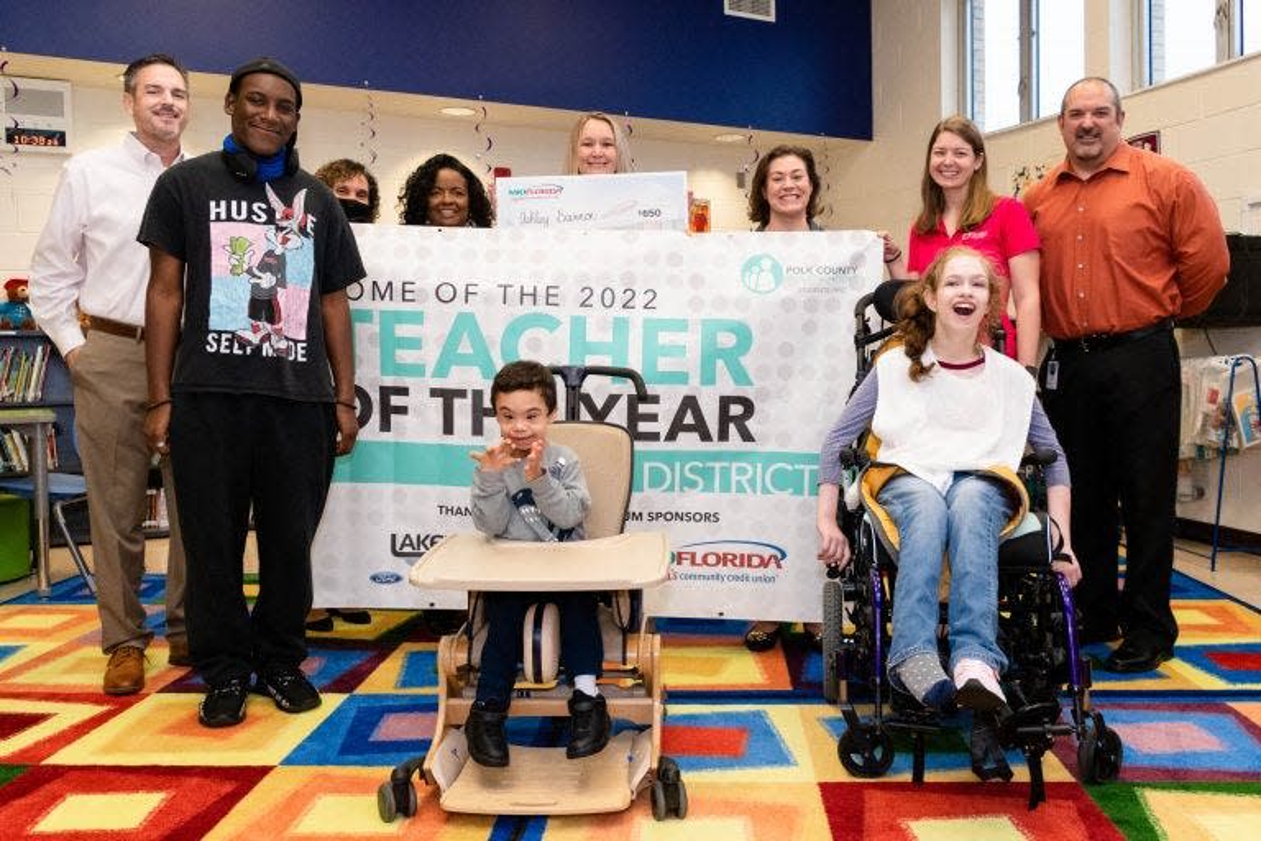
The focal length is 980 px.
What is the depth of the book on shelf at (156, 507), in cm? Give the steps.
Edges: (157, 489), (156, 530)
Real span ≈ 23.7 cm
Apparent span = √((157 - 156)² + (530 - 489)²) = 41 px
Depth = focal length · real span / apparent span = 980 · 23.7 / 41 = 566.5 cm
